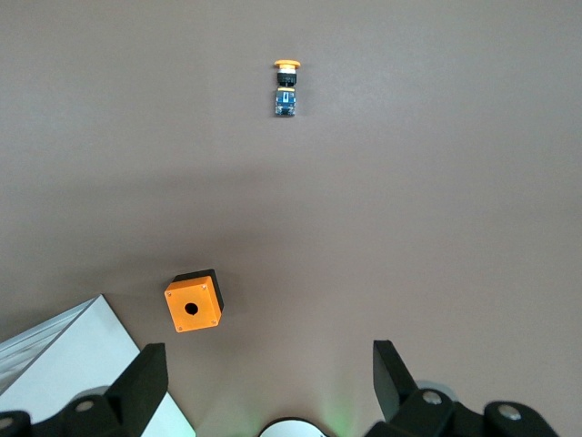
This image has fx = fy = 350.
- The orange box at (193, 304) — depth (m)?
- around 0.581 m
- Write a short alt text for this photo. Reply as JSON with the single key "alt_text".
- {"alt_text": "View past black gripper fingers of a few small objects spread out on a plain grey-beige surface"}
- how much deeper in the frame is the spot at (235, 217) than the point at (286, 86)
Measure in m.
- around 0.080 m
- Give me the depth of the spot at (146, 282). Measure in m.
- around 0.622 m
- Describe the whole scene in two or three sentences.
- A plain grey-beige surface holds a few scattered objects, including an orange block with a black side and a small blue, black and white item with a yellow top. A white angular object sits at the lower left, and part of a white rounded object shows at the bottom edge. Black gripper fingers reach in from the lower corners.
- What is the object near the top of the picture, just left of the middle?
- It is a small upright-looking item with a yellow disc-shaped top, a black and white middle and a blue lower part.
